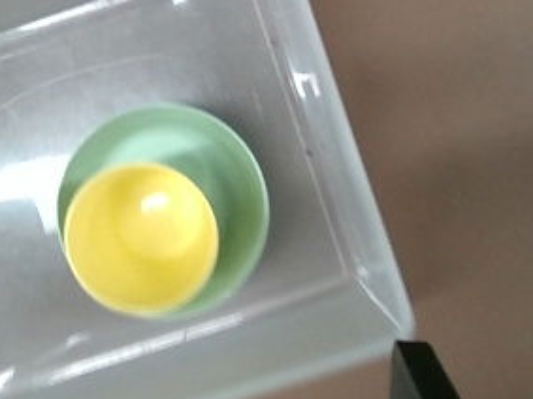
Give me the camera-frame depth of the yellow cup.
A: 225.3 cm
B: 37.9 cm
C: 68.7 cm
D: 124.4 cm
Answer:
B: 37.9 cm
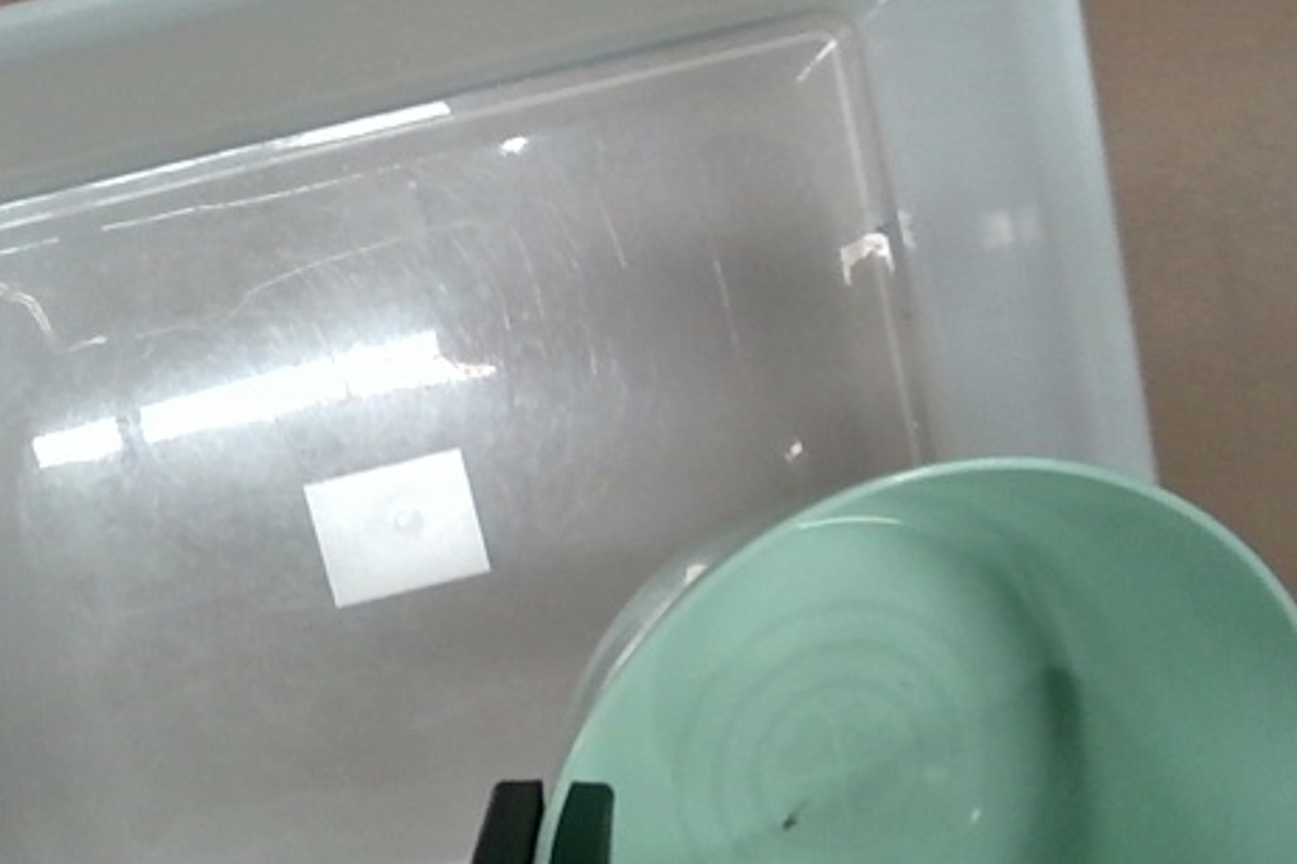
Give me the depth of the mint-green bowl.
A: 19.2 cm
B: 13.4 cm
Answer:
A: 19.2 cm
